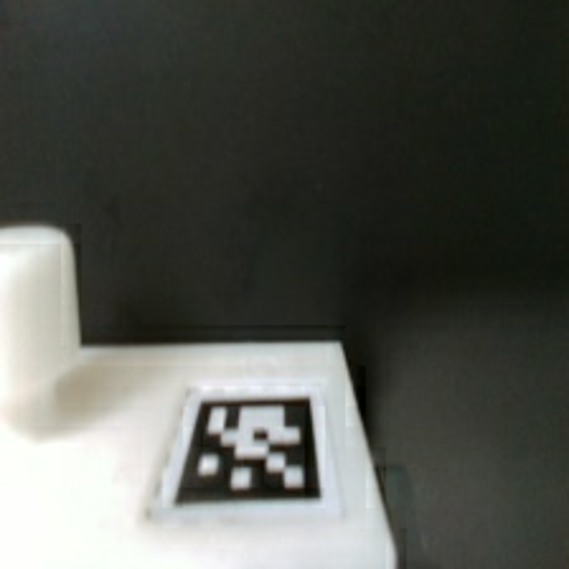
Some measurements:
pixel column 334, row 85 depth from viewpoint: 8.0 cm.
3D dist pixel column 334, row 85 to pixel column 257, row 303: 3.0 cm.
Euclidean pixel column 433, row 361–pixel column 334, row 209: 3.0 cm.
